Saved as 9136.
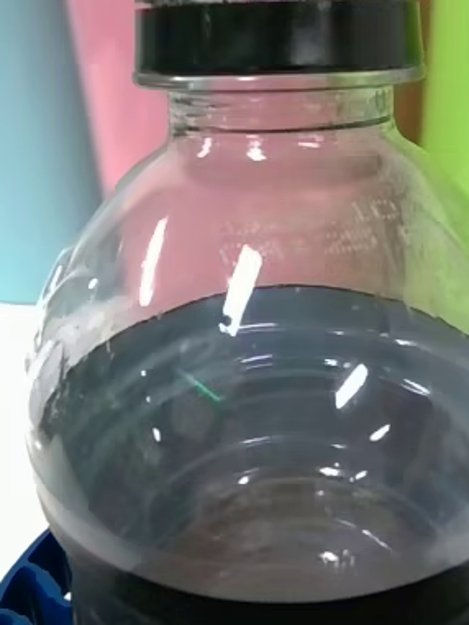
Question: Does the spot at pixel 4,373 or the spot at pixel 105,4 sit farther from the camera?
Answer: The spot at pixel 4,373

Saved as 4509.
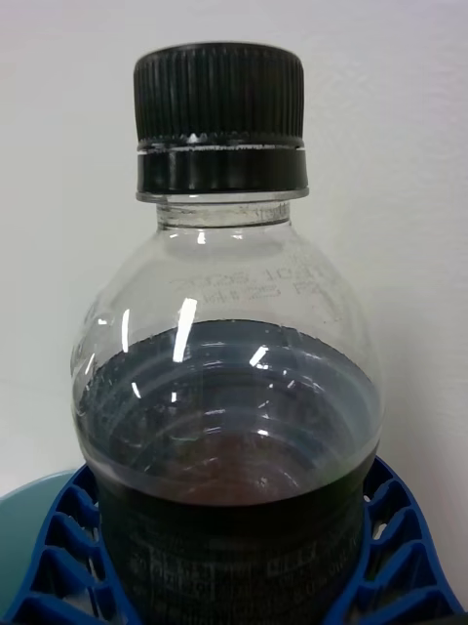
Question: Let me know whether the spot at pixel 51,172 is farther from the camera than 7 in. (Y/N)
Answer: Y

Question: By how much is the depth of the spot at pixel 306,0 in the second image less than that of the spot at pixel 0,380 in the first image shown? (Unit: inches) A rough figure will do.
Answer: 7 in

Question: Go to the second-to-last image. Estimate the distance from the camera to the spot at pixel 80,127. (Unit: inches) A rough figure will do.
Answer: 13 in

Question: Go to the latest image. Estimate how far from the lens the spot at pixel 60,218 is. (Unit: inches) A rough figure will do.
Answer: 11 in

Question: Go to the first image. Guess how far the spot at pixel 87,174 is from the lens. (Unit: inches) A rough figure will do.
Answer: 14 in

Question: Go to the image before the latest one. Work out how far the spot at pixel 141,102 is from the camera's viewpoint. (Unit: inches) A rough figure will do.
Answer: 9 in

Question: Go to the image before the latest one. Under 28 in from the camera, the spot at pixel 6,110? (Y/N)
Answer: Y

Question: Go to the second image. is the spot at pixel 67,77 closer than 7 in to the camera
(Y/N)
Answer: N

